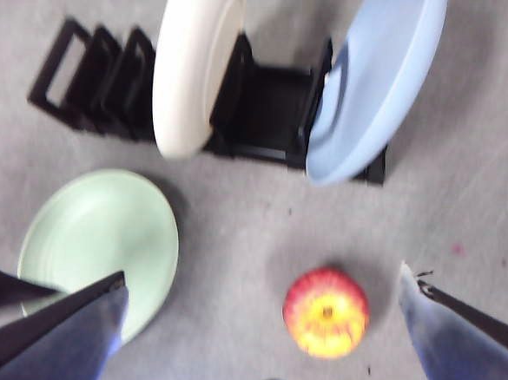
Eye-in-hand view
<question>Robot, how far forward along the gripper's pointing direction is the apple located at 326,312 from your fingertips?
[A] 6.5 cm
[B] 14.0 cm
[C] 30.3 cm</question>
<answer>[B] 14.0 cm</answer>
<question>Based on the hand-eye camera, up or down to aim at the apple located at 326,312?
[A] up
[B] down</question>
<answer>[B] down</answer>
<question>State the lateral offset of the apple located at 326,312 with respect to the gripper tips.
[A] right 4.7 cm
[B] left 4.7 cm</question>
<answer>[A] right 4.7 cm</answer>
